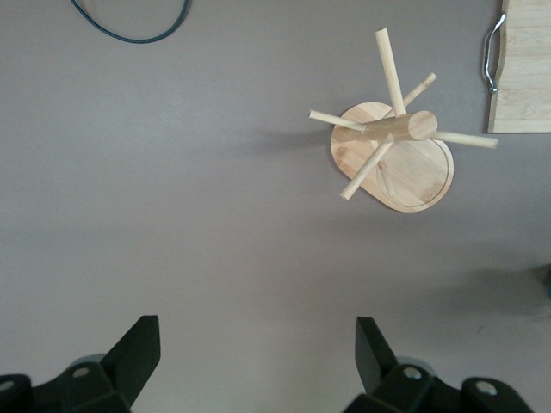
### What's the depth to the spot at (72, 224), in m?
Looks like 0.60 m.

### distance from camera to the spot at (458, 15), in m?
It's 0.51 m away.

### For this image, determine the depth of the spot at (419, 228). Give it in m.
It's roughly 0.58 m from the lens.

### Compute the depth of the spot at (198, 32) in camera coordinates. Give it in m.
0.53 m.

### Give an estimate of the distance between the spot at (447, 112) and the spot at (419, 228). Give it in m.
They're about 0.20 m apart.

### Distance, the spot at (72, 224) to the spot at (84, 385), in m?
Looks like 0.60 m.

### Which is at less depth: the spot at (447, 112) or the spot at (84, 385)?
Looks like the spot at (84, 385).

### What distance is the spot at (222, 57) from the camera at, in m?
Looks like 0.54 m.

